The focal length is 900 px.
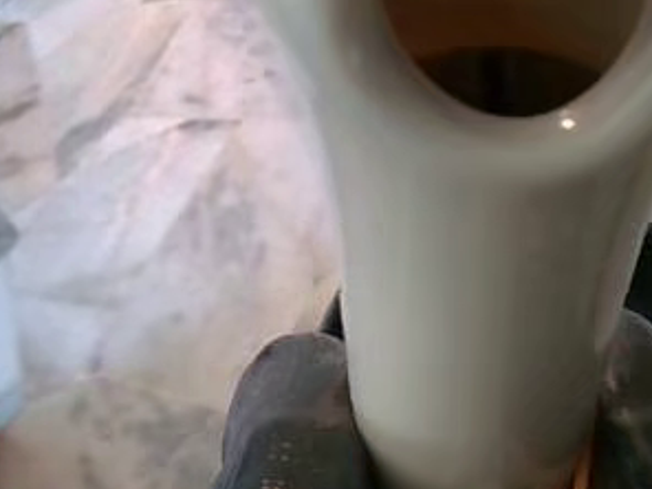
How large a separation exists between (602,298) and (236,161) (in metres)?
1.29

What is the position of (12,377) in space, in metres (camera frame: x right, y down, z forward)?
(-0.432, 0.186, 1.261)

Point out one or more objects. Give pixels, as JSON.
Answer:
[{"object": "cream brush handle", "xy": [494, 241]}]

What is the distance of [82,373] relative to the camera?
1.20 meters

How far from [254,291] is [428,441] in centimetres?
109.3

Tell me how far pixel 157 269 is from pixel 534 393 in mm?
1226

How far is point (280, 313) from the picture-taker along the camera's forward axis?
111.1 centimetres

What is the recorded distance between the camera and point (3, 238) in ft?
4.87

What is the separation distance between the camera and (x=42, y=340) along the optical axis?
4.209 feet

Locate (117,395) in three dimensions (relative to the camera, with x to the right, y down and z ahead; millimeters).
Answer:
(-263, 193, 1148)

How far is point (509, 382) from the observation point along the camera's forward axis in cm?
6.5

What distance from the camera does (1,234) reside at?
4.895ft

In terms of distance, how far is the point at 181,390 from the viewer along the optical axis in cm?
110.4

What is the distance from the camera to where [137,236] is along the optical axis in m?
1.33
